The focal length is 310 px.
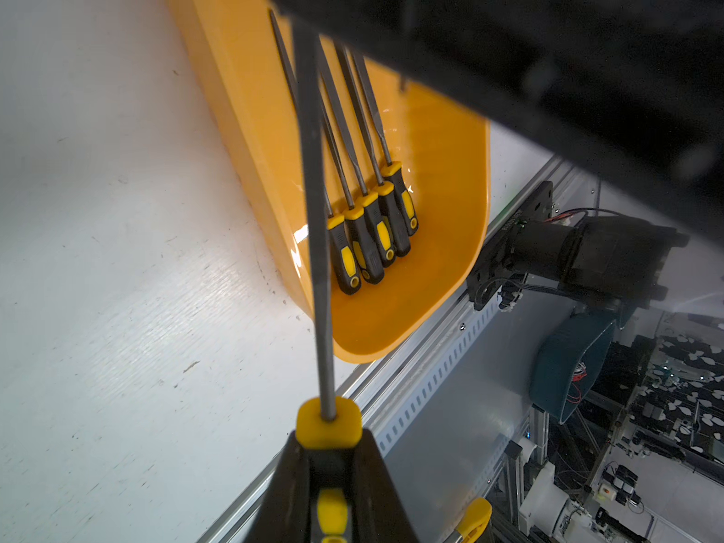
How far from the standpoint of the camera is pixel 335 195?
0.22 metres

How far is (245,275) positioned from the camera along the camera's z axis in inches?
7.63

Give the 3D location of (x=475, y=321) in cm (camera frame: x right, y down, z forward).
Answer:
(14.8, 6.2, 42.4)

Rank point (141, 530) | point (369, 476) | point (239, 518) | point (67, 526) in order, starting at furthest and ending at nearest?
point (239, 518), point (141, 530), point (67, 526), point (369, 476)

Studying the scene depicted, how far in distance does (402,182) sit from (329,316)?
0.651ft

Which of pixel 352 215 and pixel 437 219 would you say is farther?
pixel 437 219

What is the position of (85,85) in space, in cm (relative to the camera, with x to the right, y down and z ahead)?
(-11.9, -7.5, 12.2)

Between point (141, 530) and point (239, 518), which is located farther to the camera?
point (239, 518)

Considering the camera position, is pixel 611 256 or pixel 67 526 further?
pixel 611 256

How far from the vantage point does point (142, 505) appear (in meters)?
0.19

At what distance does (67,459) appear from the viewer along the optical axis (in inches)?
6.02

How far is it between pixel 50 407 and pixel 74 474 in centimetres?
4.3

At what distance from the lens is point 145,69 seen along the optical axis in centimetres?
13.4

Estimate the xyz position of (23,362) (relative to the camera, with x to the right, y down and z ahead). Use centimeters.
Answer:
(-15.9, 4.0, 13.1)

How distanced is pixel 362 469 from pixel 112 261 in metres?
0.15

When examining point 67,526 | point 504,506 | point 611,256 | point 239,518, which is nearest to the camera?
point 67,526

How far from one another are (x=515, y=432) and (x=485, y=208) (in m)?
0.63

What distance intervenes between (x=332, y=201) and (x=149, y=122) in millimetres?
115

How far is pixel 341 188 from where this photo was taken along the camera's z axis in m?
0.22

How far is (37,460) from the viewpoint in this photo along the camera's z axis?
14.4 cm

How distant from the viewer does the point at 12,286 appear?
122mm

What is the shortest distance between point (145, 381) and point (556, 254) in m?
0.40

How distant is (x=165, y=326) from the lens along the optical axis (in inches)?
6.66
